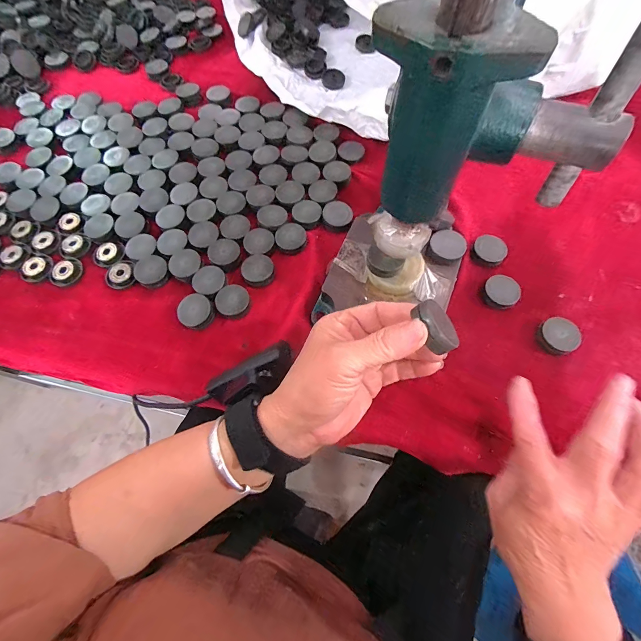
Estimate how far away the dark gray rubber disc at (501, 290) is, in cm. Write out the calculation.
Edge pixels: (481, 292), (521, 292)
Actual size ~ 3.9 cm
Size in the image = 521 - 481 = 40 px
Focal length ~ 330 px
Depth = focal length * actual size / size in the image = 330 * 3.9 / 40 = 32.2 cm
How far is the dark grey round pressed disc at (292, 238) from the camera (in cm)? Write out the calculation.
Edge pixels: (274, 238), (307, 238)
Actual size ~ 3.5 cm
Size in the image = 307 - 274 = 33 px
Depth = focal length * actual size / size in the image = 330 * 3.5 / 33 = 35.0 cm
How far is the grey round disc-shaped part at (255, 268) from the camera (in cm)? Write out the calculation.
Edge pixels: (240, 270), (274, 270)
Actual size ~ 3.4 cm
Size in the image = 274 - 240 = 34 px
Depth = focal length * actual size / size in the image = 330 * 3.4 / 34 = 33.0 cm
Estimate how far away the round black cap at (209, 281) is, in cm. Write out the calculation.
Edge pixels: (220, 268), (195, 292)
Actual size ~ 3.4 cm
Size in the image = sqrt((220 - 195)**2 + (292 - 268)**2) = 35 px
Depth = focal length * actual size / size in the image = 330 * 3.4 / 35 = 32.1 cm
